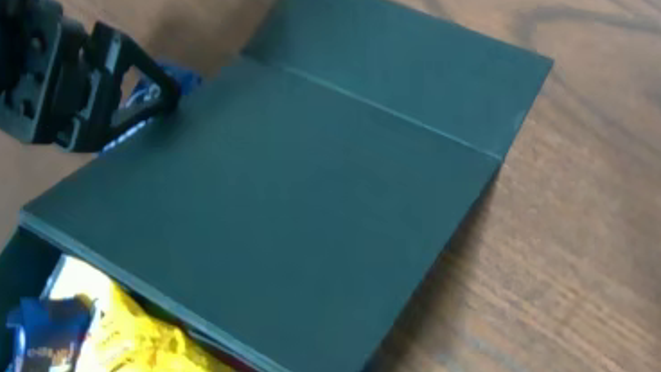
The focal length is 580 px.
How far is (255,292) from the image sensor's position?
28.2cm

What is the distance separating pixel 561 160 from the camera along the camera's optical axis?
0.34m

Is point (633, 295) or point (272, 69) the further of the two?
point (272, 69)

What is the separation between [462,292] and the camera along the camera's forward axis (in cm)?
33.0

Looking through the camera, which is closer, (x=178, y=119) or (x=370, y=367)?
(x=370, y=367)

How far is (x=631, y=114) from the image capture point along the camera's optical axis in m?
0.34

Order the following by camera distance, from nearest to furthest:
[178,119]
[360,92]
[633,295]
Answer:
1. [633,295]
2. [178,119]
3. [360,92]

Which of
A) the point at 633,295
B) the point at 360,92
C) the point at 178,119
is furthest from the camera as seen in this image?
the point at 360,92

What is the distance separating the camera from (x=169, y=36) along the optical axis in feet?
1.48

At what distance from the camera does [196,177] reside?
12.98 inches

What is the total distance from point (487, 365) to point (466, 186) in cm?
10.3

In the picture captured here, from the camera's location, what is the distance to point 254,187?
326mm

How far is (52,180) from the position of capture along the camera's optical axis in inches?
17.03

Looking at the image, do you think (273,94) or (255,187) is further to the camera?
(273,94)

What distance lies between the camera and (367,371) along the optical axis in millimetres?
330

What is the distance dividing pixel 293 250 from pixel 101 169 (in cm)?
11.4

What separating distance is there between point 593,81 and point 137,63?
269 millimetres

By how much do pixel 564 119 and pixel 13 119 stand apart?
303 millimetres

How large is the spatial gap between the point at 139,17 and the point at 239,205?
223 mm

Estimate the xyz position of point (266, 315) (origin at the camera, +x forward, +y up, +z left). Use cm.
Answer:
(27.4, -6.0, 2.8)

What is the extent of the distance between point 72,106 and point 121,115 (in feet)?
0.10

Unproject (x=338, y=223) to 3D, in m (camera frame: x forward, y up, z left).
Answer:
(0.311, -0.020, -0.005)

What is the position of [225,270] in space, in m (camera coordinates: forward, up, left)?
(0.290, -0.041, 0.049)
